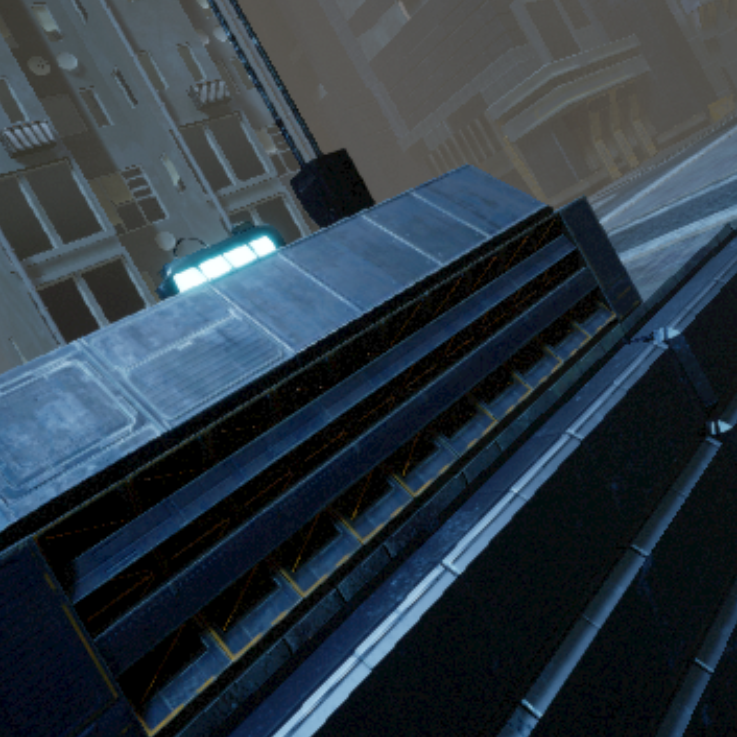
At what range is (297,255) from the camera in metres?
4.96

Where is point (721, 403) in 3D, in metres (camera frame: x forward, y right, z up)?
(6.36, 3.22, -0.30)

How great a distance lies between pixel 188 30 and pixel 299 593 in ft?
71.1

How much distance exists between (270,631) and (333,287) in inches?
89.9

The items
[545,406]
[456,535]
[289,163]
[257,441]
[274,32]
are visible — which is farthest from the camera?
[274,32]

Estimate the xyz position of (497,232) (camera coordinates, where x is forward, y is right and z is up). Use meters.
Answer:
(5.67, 1.08, 1.17)

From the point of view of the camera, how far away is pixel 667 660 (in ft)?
15.6

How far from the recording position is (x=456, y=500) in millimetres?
4566

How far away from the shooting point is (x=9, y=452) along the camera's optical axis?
3.35m

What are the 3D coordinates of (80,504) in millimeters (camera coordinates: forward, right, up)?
(3304, -1442, -668)

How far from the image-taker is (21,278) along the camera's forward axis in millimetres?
16147

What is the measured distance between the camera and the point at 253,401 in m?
3.85

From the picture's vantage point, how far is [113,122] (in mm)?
20175

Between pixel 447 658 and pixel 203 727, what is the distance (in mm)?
1297

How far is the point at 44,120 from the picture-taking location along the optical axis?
17.1 m

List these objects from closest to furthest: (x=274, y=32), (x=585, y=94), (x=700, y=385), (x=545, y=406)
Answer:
(x=545, y=406), (x=700, y=385), (x=585, y=94), (x=274, y=32)

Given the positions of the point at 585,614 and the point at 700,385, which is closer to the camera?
the point at 585,614

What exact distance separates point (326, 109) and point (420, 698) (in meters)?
39.8

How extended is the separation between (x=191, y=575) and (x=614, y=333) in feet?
14.2

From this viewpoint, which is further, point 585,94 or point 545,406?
point 585,94

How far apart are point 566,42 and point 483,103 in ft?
18.0

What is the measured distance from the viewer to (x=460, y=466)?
4.77 meters

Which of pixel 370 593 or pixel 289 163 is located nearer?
pixel 370 593
